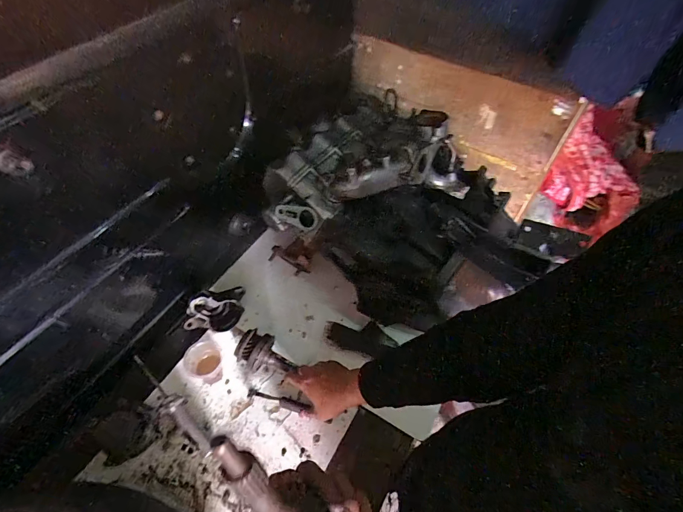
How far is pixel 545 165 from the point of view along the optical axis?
0.83m

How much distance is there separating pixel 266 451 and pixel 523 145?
830 millimetres

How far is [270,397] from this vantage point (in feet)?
2.30

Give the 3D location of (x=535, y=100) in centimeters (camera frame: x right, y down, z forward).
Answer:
(39.7, -31.8, 73.6)

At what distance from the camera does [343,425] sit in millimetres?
679

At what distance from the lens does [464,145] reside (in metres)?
0.87

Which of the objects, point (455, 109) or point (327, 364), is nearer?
point (327, 364)

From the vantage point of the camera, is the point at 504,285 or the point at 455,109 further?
the point at 455,109

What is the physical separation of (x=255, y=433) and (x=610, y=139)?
1.90m

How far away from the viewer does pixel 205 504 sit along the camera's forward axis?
0.60m

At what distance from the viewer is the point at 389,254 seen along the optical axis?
25.89 inches

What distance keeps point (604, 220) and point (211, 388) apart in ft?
5.67

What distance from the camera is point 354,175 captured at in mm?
608

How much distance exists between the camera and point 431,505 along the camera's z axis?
522 millimetres

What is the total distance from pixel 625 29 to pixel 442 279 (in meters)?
0.50

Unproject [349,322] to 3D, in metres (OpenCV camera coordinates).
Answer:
(0.019, 0.147, 0.803)

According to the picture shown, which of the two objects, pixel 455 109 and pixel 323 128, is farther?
pixel 455 109

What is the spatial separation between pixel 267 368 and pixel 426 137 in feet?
1.80

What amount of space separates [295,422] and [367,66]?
803 millimetres

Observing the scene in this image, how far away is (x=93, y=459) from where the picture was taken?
594mm

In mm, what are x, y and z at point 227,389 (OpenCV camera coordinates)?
(-228, 267, 721)
